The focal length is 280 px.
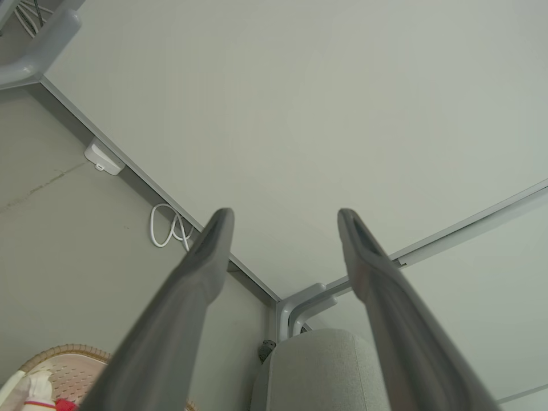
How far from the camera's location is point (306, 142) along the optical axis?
0.682 metres

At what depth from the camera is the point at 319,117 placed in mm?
648

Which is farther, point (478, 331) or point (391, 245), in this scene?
point (478, 331)

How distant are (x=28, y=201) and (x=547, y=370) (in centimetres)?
193.6

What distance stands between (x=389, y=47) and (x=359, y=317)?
2.903 feet

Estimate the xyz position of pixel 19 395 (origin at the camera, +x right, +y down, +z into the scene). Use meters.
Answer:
(-0.313, 0.235, 0.351)

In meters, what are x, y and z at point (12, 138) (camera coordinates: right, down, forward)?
(-0.550, -0.141, 0.601)

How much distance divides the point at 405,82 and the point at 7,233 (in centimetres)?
83.6

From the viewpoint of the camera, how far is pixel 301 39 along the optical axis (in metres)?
0.566

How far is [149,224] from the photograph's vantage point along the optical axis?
0.793 metres

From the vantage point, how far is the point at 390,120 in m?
0.637

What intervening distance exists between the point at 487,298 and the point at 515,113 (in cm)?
65.9

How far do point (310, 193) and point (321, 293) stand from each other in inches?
15.52

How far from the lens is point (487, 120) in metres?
0.616

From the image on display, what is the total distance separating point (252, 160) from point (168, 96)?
24.3cm

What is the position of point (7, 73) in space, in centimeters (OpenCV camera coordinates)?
(-54.3, -26.8, 57.1)

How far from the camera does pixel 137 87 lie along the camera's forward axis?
0.644 metres

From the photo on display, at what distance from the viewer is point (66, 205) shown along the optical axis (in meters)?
0.629

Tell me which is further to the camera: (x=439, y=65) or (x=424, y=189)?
(x=424, y=189)

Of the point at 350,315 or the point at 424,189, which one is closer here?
the point at 424,189

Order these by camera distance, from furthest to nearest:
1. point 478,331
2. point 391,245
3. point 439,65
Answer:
point 478,331, point 391,245, point 439,65

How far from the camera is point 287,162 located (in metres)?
0.715

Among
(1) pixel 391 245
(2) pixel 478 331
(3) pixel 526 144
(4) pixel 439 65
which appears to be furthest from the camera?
(2) pixel 478 331
